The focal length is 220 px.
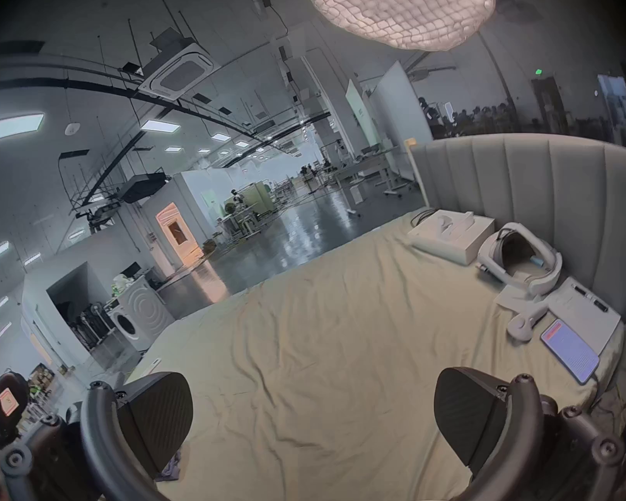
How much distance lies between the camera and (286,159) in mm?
6460

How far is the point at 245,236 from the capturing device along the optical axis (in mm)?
6033

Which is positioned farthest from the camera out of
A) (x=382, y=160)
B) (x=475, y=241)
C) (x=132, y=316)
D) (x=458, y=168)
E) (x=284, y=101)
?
(x=284, y=101)

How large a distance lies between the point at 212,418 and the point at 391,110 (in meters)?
3.91

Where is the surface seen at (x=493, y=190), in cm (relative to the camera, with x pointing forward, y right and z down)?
(55.3, 59.3, -21.2)

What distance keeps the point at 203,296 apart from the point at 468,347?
3.71 meters

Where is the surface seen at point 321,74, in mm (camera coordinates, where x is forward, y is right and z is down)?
(4622, 236, -4647)

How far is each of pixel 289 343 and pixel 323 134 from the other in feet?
22.09

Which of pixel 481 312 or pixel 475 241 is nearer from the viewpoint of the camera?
pixel 481 312

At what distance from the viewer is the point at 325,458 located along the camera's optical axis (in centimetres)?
28.5

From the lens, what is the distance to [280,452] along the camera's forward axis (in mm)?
320

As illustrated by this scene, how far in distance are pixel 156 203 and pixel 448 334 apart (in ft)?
27.08

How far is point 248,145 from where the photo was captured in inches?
256.73

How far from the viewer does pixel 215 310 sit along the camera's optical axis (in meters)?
1.17

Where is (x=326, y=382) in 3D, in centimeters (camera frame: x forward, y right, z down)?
(46.3, 3.4, 31.3)

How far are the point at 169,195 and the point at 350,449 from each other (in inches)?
311.73

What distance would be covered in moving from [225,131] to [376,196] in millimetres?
5461

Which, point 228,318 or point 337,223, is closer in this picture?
point 228,318

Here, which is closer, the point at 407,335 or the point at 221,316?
the point at 407,335

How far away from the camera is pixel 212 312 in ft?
3.85

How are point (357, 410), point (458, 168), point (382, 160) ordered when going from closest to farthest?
point (357, 410) < point (458, 168) < point (382, 160)

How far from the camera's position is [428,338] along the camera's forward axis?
44.4 centimetres

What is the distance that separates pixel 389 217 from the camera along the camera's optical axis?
2630 mm
